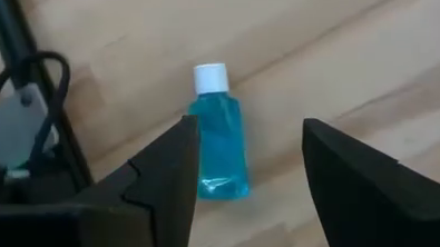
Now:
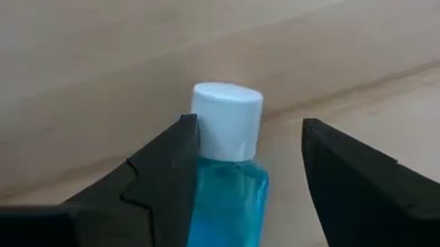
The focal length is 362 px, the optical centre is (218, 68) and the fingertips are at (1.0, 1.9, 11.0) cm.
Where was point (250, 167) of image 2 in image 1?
[226, 95]
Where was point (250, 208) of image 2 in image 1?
[230, 119]
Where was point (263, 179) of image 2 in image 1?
[236, 103]
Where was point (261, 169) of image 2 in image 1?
[233, 97]
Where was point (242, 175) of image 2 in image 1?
[222, 97]
